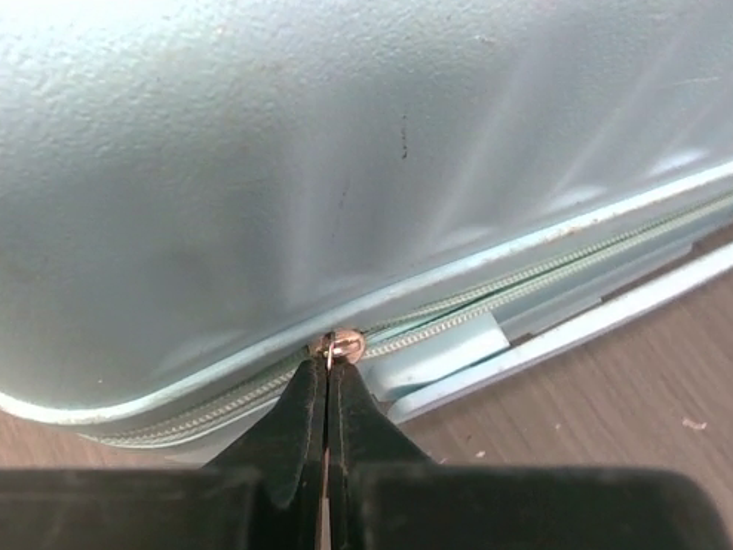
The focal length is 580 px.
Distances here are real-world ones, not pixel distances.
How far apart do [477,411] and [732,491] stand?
12.9cm

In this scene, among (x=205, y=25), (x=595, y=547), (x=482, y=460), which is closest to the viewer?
(x=595, y=547)

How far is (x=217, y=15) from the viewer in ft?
0.270

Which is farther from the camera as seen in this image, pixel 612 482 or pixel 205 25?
pixel 205 25

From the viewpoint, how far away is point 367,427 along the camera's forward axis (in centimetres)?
9.7

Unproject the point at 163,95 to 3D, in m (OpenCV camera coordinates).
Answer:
(-0.030, -0.027, 0.087)

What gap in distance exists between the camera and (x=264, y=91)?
0.305ft

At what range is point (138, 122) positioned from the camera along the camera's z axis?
8.8 cm

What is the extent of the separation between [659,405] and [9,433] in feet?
1.004

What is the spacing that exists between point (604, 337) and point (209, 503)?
0.302 meters

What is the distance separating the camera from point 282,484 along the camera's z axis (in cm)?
7.1

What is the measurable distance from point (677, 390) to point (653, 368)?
0.051ft

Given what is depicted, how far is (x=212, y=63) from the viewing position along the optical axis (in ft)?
0.283

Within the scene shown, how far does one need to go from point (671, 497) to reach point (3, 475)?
40 millimetres

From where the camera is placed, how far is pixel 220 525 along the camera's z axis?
1.29 inches

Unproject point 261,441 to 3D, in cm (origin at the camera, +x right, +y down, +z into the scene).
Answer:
(-1.7, 2.6, 9.0)

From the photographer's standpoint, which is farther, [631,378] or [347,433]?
[631,378]

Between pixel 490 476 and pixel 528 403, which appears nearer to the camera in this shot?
pixel 490 476

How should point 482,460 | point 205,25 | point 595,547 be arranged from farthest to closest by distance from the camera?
point 482,460, point 205,25, point 595,547

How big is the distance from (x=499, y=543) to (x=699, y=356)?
323 millimetres

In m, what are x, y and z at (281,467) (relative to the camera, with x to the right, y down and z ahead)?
(-0.012, 0.027, 0.079)

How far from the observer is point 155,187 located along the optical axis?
98 millimetres

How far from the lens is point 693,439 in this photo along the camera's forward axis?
28.9 centimetres
